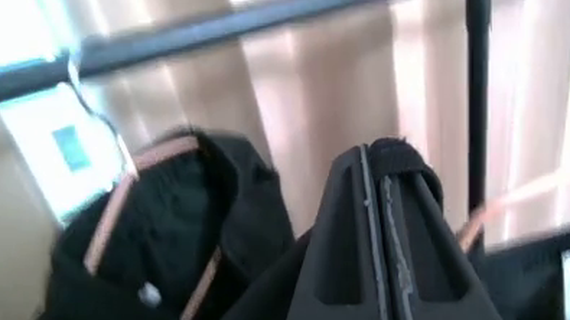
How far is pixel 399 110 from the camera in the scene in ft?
2.19

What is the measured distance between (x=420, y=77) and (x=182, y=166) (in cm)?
37.9

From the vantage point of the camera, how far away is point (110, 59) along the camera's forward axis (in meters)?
0.27

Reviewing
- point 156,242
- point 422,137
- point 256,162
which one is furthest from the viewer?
point 422,137

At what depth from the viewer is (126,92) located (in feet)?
1.79

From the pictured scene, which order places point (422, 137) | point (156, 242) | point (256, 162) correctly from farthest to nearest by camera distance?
point (422, 137), point (256, 162), point (156, 242)

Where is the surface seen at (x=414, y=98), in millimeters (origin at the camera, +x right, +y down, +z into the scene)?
(188, -89, 662)

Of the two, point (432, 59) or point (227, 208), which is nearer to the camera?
point (227, 208)

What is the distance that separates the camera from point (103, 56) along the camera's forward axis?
0.881ft

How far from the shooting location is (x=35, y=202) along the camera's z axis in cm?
54.4

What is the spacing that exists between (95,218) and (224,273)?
0.445 feet

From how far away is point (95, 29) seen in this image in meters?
0.51

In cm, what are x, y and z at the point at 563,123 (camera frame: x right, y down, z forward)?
(48.2, -6.5, 75.9)

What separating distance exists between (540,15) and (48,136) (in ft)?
2.21

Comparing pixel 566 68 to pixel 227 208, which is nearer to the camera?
pixel 227 208

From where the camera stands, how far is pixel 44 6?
494mm

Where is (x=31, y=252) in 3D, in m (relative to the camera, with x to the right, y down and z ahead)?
(-0.291, 0.108, 0.560)

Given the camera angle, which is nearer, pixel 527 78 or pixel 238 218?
pixel 238 218

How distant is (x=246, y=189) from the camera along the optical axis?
47.4 centimetres

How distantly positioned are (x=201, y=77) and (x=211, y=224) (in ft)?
0.63

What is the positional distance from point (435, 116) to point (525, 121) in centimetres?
18.9

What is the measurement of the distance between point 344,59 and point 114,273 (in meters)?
0.40

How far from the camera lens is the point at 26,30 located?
0.50m
